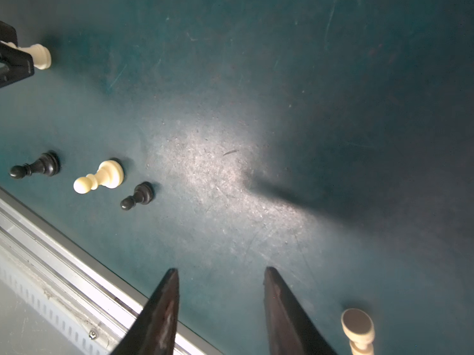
Q: In the camera view, is neither 'the gripper is right of the aluminium rail at (54, 238)' nor 'the aluminium rail at (54, 238) is left of the gripper' false?
A: yes
Q: On which side should I place a label so it stays clear of the aluminium rail at (54, 238), right or left?
A: right
